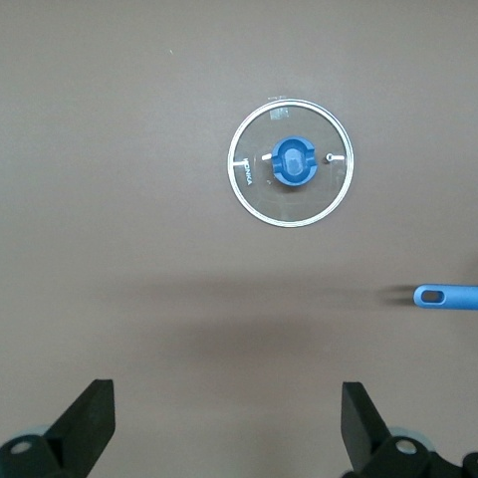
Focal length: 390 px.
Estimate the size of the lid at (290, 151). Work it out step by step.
Real size ≈ 17.1 cm
Edge pixels: (290, 100), (290, 226)
Size in the image = 226 − 100 = 126 px
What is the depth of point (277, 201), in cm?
53.7
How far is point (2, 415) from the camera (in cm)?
57.8
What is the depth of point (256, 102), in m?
0.519
